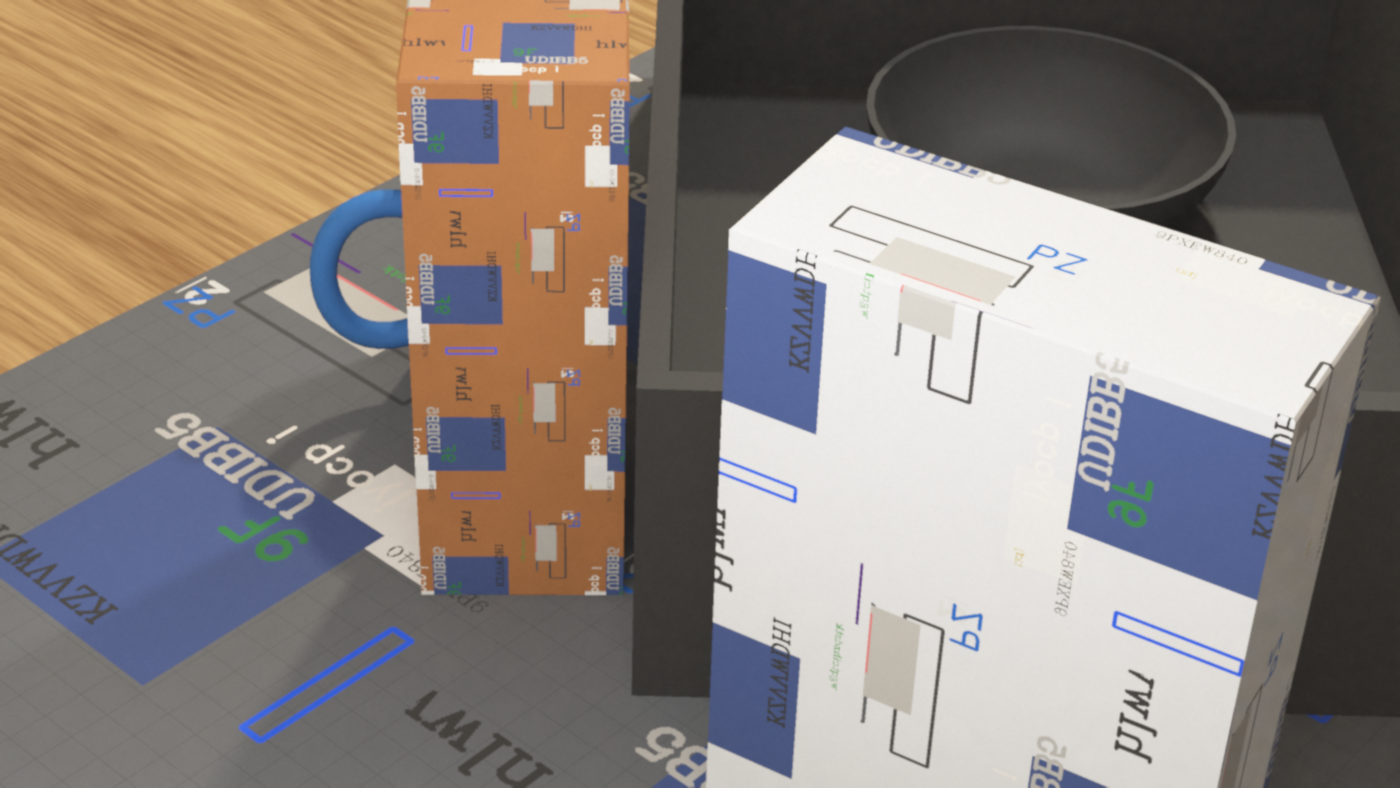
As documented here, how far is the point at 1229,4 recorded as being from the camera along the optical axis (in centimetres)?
106.5

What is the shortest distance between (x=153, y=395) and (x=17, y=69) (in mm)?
1540

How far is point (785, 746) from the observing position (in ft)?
2.241

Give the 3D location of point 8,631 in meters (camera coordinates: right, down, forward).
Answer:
(-0.223, 0.076, 0.793)

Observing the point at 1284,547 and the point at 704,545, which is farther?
the point at 704,545

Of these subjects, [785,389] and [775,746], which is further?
[775,746]

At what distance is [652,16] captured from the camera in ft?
8.074

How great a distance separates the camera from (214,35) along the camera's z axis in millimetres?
2403

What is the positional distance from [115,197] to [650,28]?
57.4 centimetres

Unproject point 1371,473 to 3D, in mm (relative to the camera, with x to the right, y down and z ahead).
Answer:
(197, 23, 721)

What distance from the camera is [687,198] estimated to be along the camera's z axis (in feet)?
3.318

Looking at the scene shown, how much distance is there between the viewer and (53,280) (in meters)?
2.052

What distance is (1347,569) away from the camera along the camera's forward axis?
743 millimetres

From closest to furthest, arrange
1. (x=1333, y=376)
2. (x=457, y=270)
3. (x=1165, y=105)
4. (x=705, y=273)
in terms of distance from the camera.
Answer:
1. (x=1333, y=376)
2. (x=457, y=270)
3. (x=705, y=273)
4. (x=1165, y=105)

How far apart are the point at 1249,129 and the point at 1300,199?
0.058 metres

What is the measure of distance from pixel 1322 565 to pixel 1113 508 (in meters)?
0.188

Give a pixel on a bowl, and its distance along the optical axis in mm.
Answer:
(1061, 116), 1051 mm

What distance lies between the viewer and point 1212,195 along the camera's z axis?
1025mm
